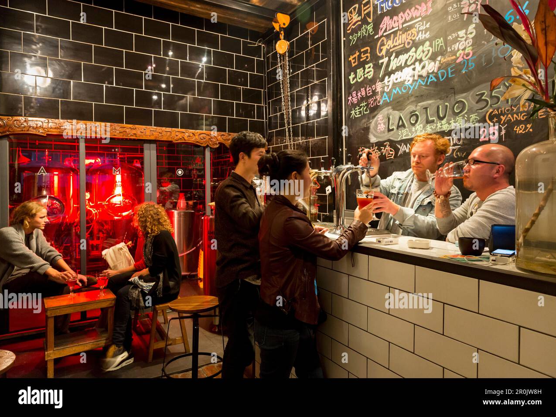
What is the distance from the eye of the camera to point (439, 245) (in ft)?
5.20

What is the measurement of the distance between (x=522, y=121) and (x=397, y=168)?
3.17 ft

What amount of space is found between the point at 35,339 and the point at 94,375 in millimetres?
1256

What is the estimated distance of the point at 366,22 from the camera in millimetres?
3101

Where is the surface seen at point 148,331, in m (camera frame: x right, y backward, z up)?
(-1.46, -4.02, -1.38)

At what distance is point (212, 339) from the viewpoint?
11.7 feet

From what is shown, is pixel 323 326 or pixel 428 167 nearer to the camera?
pixel 323 326

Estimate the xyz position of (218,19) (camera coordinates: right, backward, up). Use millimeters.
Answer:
(-730, -4375, 2311)

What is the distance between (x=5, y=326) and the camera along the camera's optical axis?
3613 millimetres

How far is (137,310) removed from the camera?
329cm

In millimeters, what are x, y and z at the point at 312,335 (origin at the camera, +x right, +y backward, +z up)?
(162, -1682, -598)

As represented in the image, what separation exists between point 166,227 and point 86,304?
0.91 m

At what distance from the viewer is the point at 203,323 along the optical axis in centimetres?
402

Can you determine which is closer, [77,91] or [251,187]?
[251,187]

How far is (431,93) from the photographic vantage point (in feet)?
8.25

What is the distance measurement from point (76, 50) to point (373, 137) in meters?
3.18

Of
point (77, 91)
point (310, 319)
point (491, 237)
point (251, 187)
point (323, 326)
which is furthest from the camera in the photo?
point (77, 91)

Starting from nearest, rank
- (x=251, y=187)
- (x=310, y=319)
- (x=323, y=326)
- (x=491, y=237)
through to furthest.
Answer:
(x=491, y=237) < (x=310, y=319) < (x=323, y=326) < (x=251, y=187)

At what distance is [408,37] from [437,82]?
1.60ft

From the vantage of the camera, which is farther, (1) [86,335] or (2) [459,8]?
(1) [86,335]

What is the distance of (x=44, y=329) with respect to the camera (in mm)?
3805

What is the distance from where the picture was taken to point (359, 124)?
3.21 meters

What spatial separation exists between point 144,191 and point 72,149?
2.84 ft
